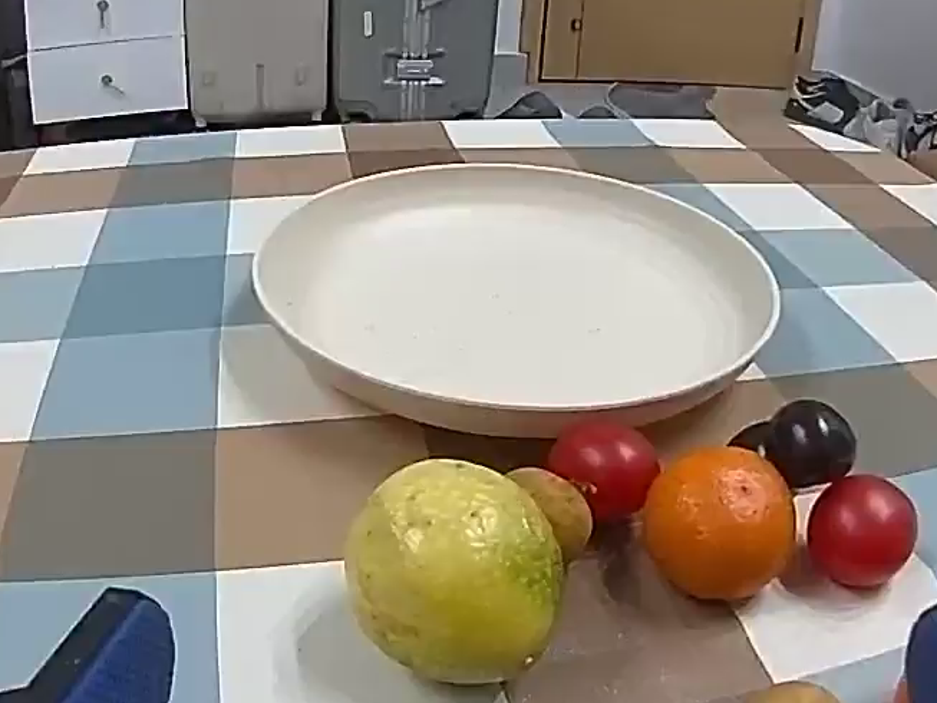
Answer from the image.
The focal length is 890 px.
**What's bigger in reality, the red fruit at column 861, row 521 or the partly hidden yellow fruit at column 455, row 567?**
the partly hidden yellow fruit

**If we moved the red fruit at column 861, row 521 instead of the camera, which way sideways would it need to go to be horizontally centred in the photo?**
left

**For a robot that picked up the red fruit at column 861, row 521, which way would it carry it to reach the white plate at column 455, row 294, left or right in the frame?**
left

